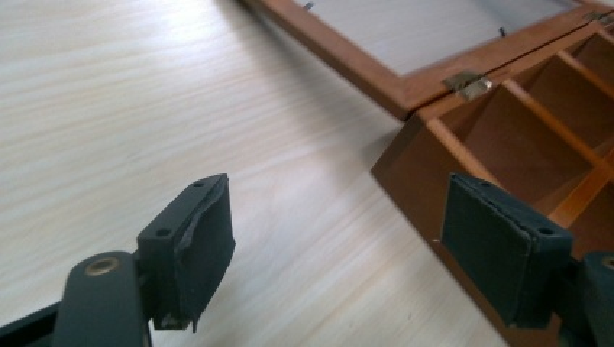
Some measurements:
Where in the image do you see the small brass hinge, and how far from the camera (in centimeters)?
(468,84), 15 cm
